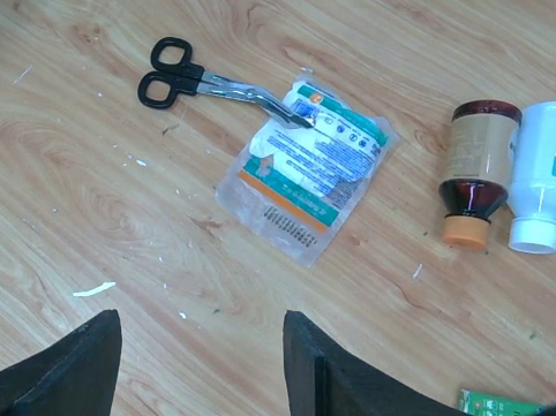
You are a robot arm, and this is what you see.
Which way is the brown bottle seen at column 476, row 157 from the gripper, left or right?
right

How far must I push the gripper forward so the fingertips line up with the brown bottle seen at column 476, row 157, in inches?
around 7.3 in

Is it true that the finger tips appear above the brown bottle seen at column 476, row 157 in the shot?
no

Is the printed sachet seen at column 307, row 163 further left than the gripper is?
no

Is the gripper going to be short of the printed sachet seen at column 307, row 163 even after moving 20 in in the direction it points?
no

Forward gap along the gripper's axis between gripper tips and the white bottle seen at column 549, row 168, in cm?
around 17.4 cm

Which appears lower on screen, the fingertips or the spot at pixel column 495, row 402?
the spot at pixel column 495, row 402

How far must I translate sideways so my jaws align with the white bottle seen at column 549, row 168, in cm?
22.3 cm to the right

